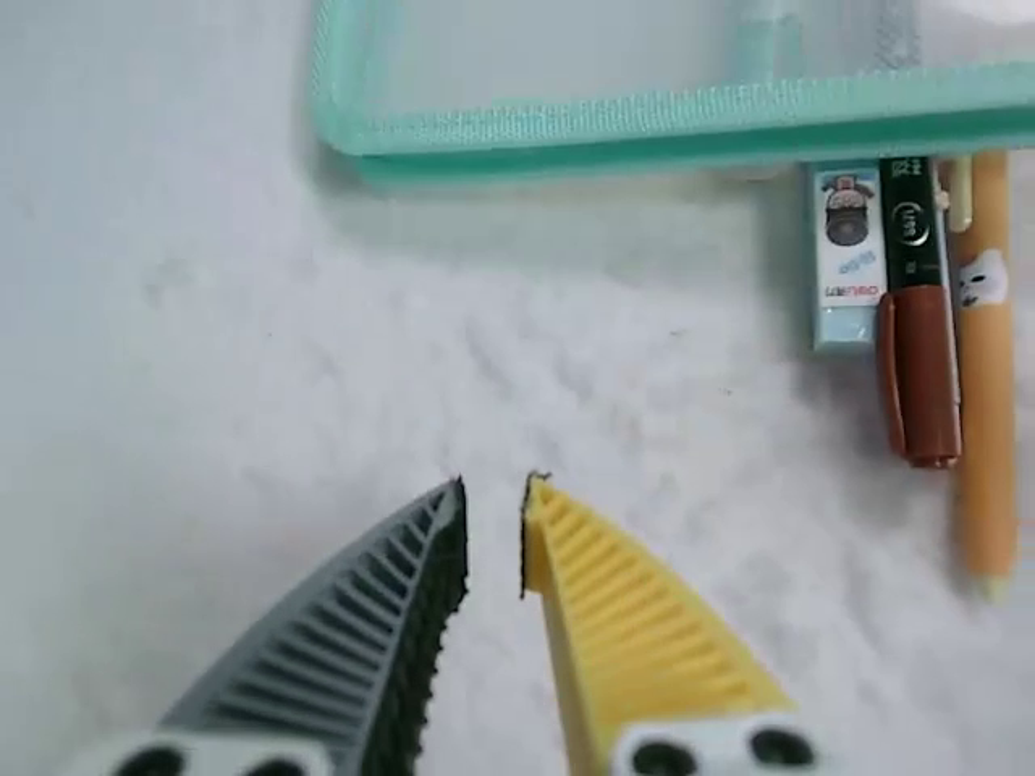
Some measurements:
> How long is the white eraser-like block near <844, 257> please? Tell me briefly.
Maybe 46 millimeters.
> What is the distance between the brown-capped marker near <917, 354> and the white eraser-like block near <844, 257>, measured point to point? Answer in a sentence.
It comes to 29 millimeters.
